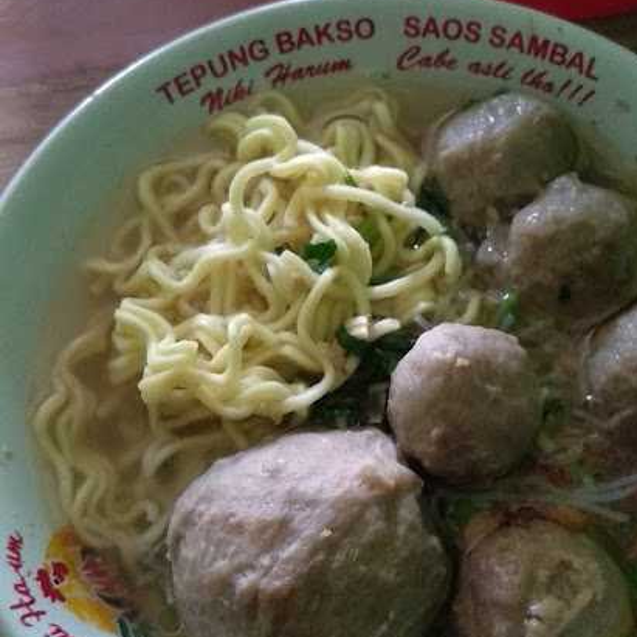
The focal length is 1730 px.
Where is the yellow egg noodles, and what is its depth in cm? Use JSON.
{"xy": [239, 303], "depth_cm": 41.2}
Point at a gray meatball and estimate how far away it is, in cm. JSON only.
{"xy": [307, 572], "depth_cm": 35.4}
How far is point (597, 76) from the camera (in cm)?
40.2
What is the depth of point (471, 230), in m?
0.417
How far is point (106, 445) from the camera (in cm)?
40.6
